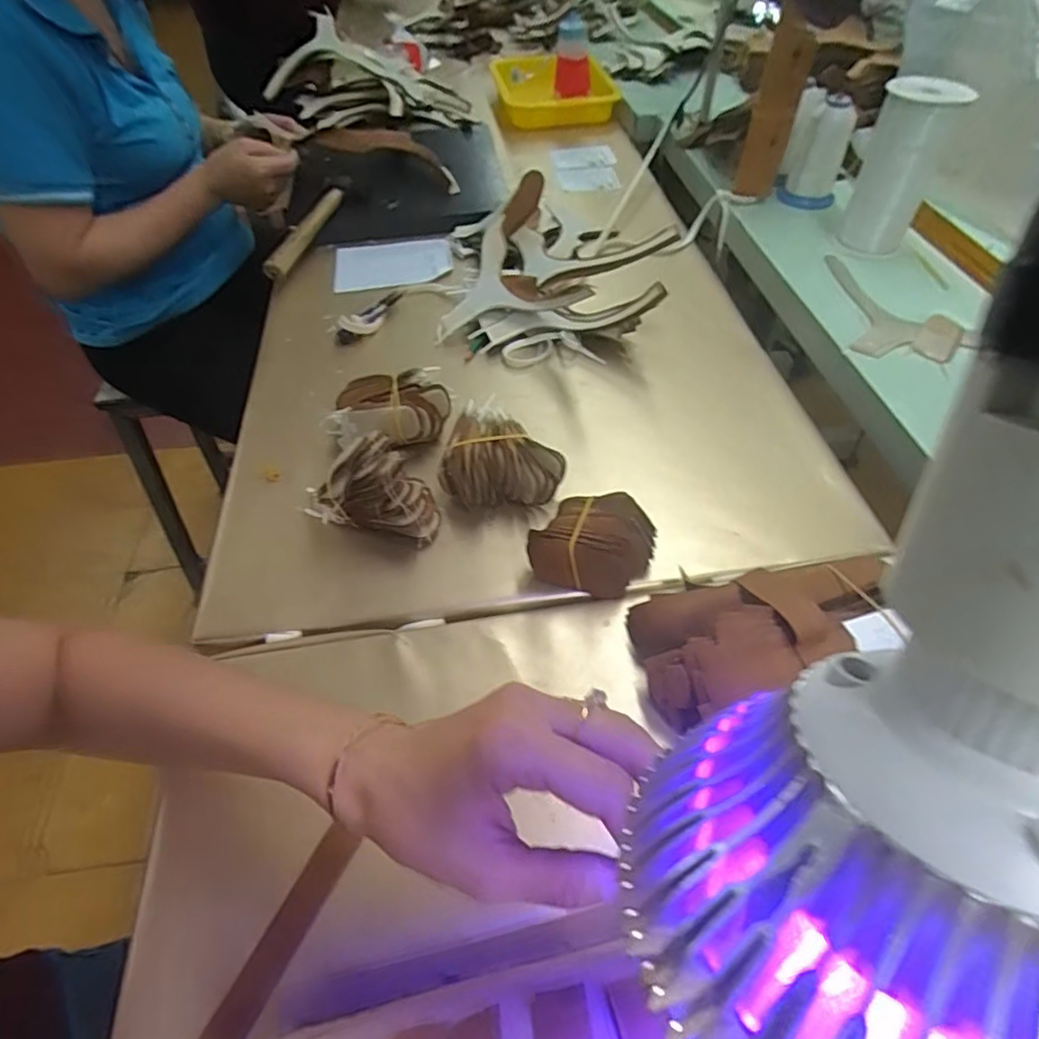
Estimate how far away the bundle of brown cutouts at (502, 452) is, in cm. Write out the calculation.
Endpoints: (439, 464), (566, 464)
Actual span ≈ 10.6 cm
Apparent span = 566 − 439 = 127 px
Focal length ≈ 610 px
Depth = focal length × actual span ÷ apparent span = 610 × 10.6 ÷ 127 = 50.9 cm
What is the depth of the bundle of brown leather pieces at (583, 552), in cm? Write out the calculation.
Endpoints: (526, 545), (655, 545)
Actual span ≈ 9.4 cm
Apparent span = 655 − 526 = 129 px
Depth = focal length × actual span ÷ apparent span = 610 × 9.4 ÷ 129 = 44.4 cm
